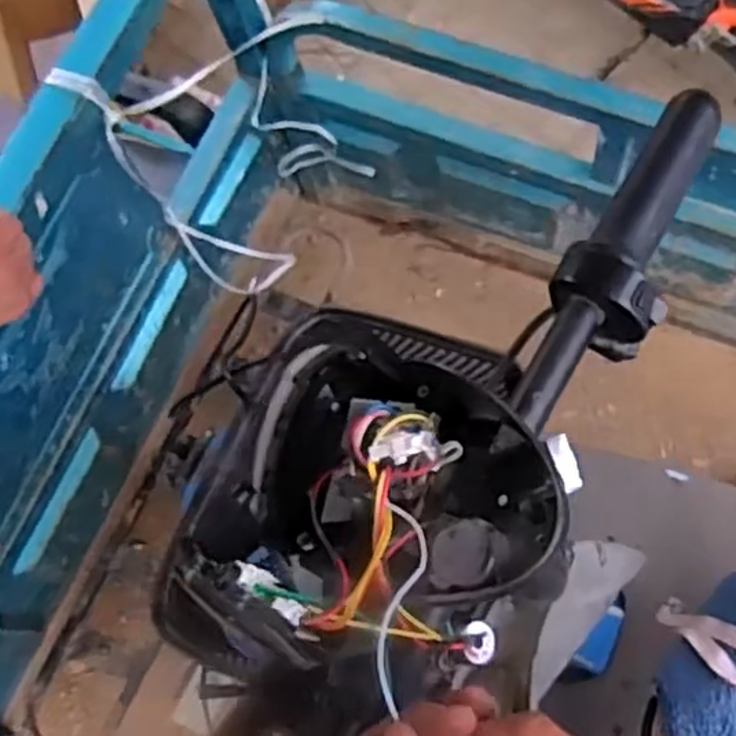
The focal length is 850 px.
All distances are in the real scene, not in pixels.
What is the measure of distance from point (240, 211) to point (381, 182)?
9.15 inches

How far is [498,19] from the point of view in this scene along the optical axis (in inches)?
89.03

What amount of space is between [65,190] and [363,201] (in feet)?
2.01

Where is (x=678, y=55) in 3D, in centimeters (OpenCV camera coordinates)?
(77.0, -76.1, 205.2)

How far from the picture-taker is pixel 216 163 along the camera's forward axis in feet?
4.03

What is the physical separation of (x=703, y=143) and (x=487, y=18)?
1977 millimetres

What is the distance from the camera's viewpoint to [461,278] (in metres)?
1.46

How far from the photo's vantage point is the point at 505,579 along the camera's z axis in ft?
1.11

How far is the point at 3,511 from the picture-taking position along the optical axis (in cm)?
106.5

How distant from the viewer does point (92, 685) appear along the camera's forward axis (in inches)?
51.87

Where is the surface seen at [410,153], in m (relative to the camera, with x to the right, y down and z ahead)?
(0.073, -0.326, 1.327)

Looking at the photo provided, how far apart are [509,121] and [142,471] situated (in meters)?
1.38

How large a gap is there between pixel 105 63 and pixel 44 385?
1.204 ft

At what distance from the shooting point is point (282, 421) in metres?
0.39

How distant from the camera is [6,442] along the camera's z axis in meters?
1.02

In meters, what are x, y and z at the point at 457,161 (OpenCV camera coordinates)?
(0.137, -0.298, 1.252)

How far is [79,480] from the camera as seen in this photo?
4.065ft

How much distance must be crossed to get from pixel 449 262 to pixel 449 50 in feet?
1.41
